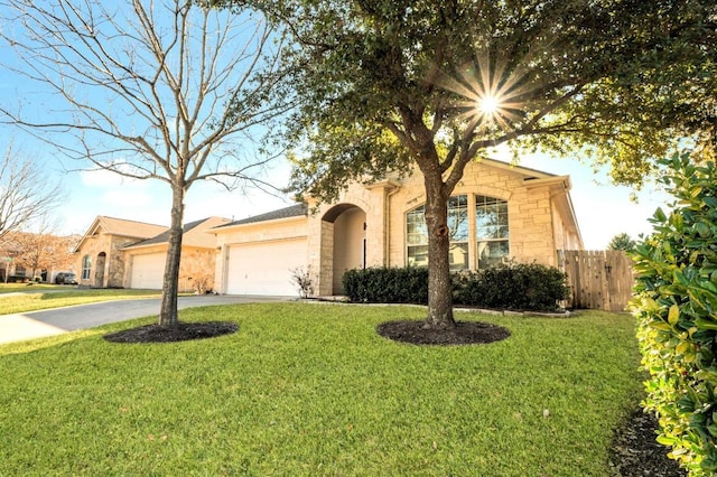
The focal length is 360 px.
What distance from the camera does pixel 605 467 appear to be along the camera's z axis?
261cm

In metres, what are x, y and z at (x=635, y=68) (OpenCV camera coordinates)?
(3.80, -2.32, 4.93)

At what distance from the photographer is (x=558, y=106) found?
705 cm

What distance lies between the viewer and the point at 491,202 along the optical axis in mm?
11570

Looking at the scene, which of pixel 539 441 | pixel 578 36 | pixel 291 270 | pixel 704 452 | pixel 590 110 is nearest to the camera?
pixel 704 452

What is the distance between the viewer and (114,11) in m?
7.12

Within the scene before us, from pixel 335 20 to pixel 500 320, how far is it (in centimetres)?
649

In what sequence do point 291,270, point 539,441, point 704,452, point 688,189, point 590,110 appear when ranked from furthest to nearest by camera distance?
point 291,270 → point 590,110 → point 539,441 → point 688,189 → point 704,452

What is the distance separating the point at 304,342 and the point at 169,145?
5.25 meters

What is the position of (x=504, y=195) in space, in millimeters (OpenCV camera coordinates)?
(4552, -1343, 11203)

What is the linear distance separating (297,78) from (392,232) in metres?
7.30

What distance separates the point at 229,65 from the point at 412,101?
479cm

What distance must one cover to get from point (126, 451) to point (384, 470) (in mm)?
2240

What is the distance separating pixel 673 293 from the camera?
1595 mm

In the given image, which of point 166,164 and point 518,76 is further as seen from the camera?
point 166,164

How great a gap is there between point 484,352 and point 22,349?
25.5ft

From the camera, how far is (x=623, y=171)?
9.79 meters

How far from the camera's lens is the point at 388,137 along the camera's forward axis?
32.5 feet

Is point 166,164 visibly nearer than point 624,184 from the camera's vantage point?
Yes

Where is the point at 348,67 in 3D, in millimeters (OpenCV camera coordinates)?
(-137, -2465, 5191)

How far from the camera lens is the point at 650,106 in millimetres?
6238

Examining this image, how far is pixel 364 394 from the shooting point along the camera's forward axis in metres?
3.92

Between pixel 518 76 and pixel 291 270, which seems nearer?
pixel 518 76
